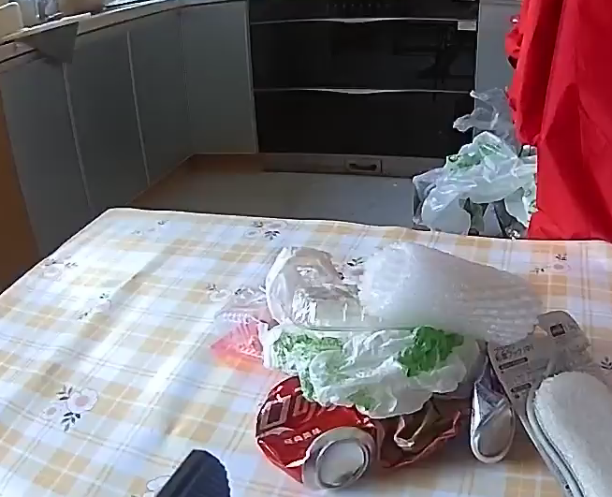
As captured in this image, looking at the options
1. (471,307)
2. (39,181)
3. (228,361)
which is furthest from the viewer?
(39,181)

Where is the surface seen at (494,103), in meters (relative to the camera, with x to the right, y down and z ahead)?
(0.548, -0.445, 1.631)

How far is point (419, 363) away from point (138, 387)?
1.076 ft

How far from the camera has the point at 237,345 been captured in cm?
63.0

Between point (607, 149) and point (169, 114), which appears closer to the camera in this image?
point (607, 149)

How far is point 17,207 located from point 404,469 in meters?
1.395

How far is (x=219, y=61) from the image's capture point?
7.586ft

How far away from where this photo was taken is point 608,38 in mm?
592

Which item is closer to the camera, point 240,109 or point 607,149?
point 607,149

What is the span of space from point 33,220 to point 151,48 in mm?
857

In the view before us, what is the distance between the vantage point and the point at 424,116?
2.156 metres

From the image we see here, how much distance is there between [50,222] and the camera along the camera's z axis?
5.674 feet

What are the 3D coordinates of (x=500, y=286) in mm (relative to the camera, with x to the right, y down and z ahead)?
(139, 27, 398)

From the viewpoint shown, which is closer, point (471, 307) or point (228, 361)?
point (471, 307)

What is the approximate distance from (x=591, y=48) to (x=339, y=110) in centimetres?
170.0

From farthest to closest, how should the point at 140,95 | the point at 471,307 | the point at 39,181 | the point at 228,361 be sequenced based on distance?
the point at 140,95 > the point at 39,181 > the point at 228,361 > the point at 471,307

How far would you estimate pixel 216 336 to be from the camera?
2.136ft

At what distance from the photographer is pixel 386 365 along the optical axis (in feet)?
1.299

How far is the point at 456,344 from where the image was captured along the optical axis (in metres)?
0.423

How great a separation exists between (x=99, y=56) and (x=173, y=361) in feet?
5.146

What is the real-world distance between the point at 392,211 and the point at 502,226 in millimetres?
649

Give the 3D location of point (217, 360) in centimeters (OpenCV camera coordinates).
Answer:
(-9.8, 11.7, 61.1)

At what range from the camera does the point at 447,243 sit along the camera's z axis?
2.572 ft
